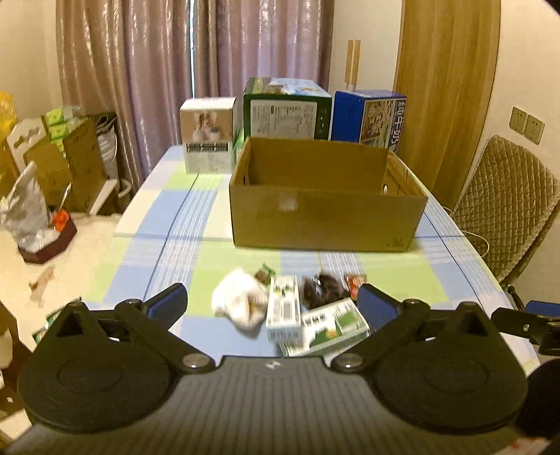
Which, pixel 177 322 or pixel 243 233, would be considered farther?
pixel 243 233

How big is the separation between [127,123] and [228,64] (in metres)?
0.74

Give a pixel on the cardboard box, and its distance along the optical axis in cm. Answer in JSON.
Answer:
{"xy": [326, 217], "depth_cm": 42.3}

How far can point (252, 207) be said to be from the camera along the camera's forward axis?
0.42 metres

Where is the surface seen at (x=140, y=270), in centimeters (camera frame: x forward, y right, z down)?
(41.4, -23.6, 8.5)

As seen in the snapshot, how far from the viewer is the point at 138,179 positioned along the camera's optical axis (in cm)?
167.3

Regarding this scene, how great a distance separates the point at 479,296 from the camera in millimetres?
373

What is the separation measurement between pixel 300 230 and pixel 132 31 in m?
1.61

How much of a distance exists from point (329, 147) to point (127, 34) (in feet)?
4.97

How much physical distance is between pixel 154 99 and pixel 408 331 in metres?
1.78

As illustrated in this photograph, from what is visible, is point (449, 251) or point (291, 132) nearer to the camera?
point (449, 251)

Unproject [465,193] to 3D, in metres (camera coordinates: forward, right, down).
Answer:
(0.903, 0.829, -0.128)

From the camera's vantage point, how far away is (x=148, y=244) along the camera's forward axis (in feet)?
1.53

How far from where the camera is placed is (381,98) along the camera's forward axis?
1.983ft

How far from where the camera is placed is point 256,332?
0.34m

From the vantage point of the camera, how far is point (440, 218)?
565 millimetres

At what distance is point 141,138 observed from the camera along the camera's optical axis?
5.062 feet

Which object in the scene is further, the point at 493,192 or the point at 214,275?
the point at 493,192
